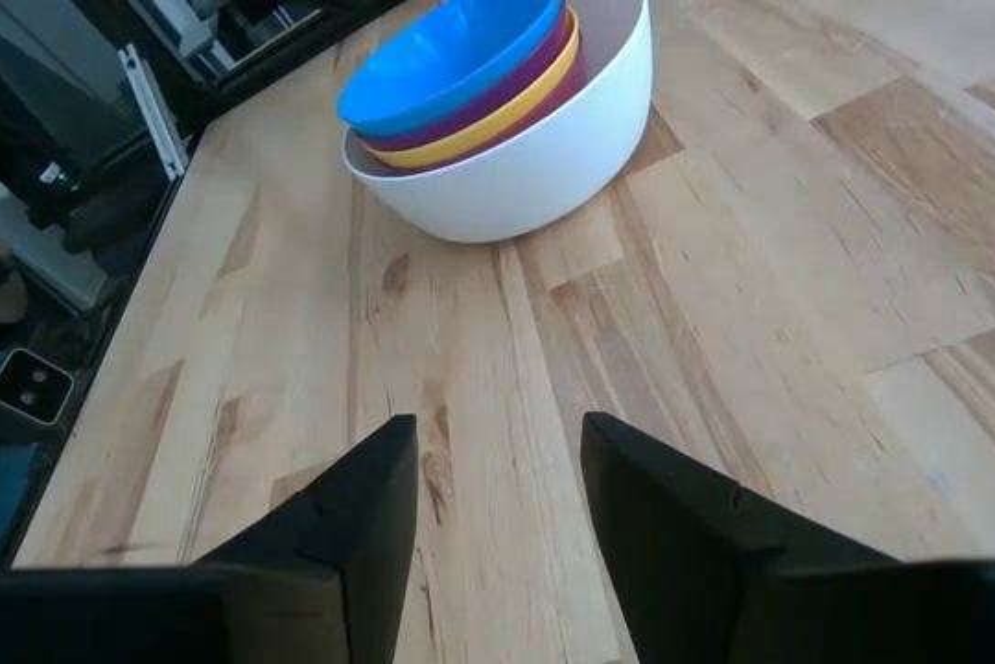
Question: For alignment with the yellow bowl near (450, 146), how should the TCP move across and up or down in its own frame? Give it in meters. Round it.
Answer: 0.01 to the left; 0.04 up

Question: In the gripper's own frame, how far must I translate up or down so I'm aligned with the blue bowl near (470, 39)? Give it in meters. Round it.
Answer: 0.09 up

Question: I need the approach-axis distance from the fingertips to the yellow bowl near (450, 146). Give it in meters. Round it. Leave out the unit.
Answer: 0.16

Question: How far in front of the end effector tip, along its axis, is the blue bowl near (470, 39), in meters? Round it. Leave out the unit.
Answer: 0.26

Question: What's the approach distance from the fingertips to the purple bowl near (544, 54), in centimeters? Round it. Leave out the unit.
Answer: 16

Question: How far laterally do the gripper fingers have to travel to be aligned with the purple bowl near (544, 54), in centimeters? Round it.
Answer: 3 to the right

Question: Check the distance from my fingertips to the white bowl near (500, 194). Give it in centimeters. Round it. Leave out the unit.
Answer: 16

